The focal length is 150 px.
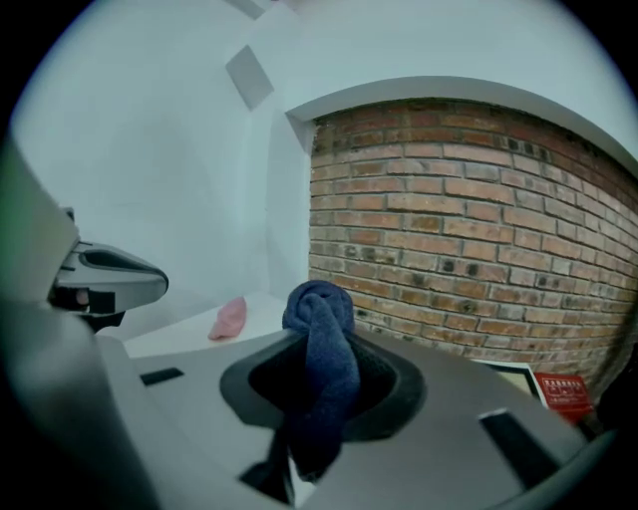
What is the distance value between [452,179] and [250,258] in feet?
2.323

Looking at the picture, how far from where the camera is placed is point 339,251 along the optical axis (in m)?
0.558

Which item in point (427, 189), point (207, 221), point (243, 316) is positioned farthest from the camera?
point (207, 221)

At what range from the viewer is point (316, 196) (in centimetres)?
57.4

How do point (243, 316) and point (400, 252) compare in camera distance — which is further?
point (400, 252)

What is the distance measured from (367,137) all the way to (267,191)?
0.391 metres

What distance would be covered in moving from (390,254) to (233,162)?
0.642m

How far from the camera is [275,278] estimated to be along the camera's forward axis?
1.699 feet

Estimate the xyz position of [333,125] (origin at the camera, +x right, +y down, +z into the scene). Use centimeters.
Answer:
(3.6, -51.7, 48.7)

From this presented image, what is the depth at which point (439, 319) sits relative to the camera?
15.94 inches

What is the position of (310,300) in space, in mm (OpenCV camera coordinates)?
(-11, 35, 111)

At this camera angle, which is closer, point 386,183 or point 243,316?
point 243,316

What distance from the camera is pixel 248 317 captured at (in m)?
0.357

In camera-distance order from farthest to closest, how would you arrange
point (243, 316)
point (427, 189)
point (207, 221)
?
point (207, 221), point (427, 189), point (243, 316)

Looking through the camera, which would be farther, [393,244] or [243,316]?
[393,244]

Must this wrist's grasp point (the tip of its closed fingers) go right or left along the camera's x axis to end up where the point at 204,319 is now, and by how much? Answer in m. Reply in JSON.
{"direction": "left", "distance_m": 0.309}

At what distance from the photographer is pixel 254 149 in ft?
1.426

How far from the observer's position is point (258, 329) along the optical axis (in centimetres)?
31.7

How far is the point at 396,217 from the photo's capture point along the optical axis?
442 mm

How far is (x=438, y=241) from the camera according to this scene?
38.7 centimetres

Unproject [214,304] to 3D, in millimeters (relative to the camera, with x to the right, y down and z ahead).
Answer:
(-393, 177, 456)

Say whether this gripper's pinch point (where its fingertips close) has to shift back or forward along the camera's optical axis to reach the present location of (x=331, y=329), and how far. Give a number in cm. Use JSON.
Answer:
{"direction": "back", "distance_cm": 2.2}

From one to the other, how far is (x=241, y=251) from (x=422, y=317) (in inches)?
27.29

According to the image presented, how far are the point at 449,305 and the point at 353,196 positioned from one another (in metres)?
0.484

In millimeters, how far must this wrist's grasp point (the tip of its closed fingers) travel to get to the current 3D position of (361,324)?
521

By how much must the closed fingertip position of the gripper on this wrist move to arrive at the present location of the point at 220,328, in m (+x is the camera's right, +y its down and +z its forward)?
(-0.223, 0.110, 0.170)

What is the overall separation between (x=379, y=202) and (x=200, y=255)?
60.7 centimetres
